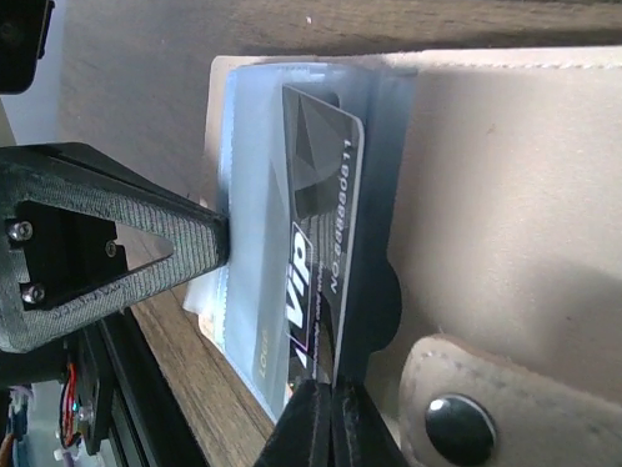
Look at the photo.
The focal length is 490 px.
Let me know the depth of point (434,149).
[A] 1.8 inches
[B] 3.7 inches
[B] 3.7 inches
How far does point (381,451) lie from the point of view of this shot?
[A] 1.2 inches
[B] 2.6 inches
[B] 2.6 inches
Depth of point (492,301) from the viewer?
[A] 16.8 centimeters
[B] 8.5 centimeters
[B] 8.5 centimeters
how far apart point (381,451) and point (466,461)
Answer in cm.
1.2 centimeters
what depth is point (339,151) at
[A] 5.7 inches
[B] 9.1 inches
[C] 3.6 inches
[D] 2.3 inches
[C] 3.6 inches
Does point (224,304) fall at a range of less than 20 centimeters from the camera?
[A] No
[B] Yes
[B] Yes
